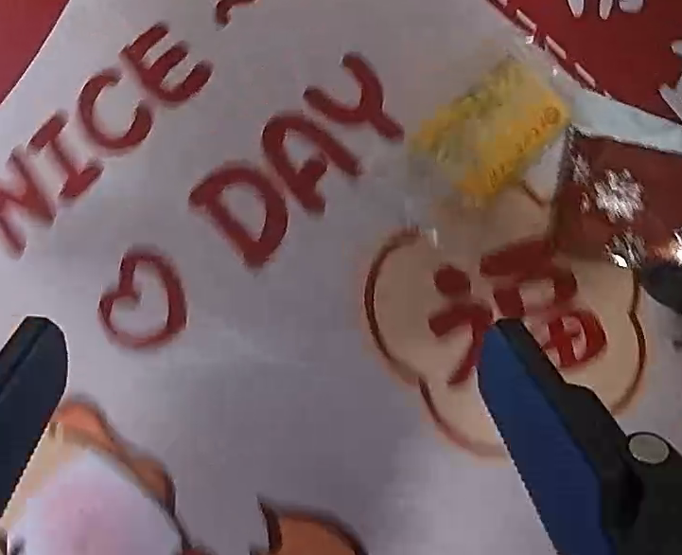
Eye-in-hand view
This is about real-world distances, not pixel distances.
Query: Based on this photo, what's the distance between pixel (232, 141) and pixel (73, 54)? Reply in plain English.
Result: The actual distance between pixel (232, 141) and pixel (73, 54) is close to 6.8 centimetres.
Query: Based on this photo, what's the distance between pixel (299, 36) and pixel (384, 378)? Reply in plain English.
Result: The actual distance between pixel (299, 36) and pixel (384, 378) is close to 10.7 centimetres.
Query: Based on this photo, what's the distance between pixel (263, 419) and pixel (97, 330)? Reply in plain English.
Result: The actual distance between pixel (263, 419) and pixel (97, 330) is close to 5.6 centimetres.
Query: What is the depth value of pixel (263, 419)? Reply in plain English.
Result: The distance from the camera to pixel (263, 419) comes out to 16.2 centimetres.
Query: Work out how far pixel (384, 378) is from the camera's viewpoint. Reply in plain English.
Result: In this image, the depth of pixel (384, 378) is roughly 16.2 centimetres.
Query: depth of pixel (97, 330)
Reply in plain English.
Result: Along the camera's viewing axis, pixel (97, 330) is 16.5 centimetres out.
